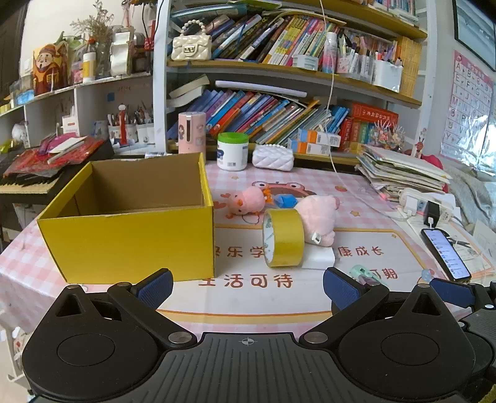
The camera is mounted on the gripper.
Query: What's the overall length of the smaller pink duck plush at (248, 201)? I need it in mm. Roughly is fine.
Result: It measures roughly 75 millimeters.
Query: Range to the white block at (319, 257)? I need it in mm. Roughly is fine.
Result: Depth: 341 millimeters.
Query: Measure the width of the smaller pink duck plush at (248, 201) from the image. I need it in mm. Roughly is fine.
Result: roughly 50 millimeters
